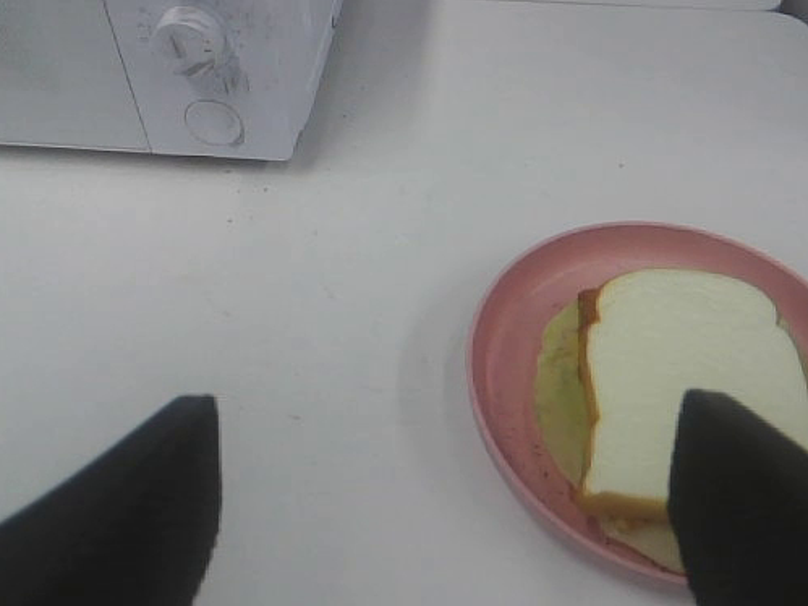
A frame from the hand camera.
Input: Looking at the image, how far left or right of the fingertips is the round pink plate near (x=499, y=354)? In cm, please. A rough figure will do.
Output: right: 3
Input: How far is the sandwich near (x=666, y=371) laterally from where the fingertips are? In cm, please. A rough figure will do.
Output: right: 11
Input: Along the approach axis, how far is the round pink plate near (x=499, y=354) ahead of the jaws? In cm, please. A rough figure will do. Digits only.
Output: 28
